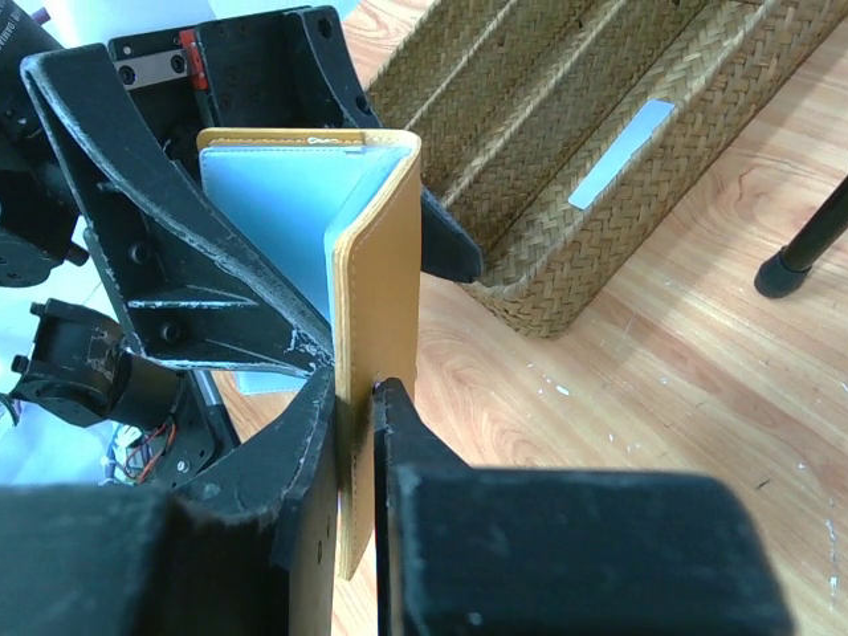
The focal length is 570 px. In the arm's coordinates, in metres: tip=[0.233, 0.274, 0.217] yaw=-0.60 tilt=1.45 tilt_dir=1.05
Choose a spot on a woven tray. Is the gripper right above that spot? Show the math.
Woven tray: at (518, 80)
Going straight down, the gripper lands at: (597, 518)
Error right in the picture ≈ 0.011 m, after correcting for the viewing angle (in raw pixels, the point is left of the landing spot)
Error up in the picture ≈ 0.320 m
Picture right, in the arm's axes = (cos(yaw), sin(yaw)) = (cos(-0.60), sin(-0.60)) = (0.825, -0.565)
Picture up, in the arm's axes = (-sin(yaw), cos(yaw)) = (0.565, 0.825)
Move = error right × picture right + error up × picture up = 0.011 × (0.825, -0.565) + 0.320 × (0.565, 0.825) = (0.190, 0.258) m
Target = tip + move = (0.233, 0.274) + (0.190, 0.258) = (0.423, 0.532) m
Distance to move = √(0.190² + 0.258²) = 0.320 m
Lined up (within 0.02 m)? 0.320 ≥ 0.02, so no
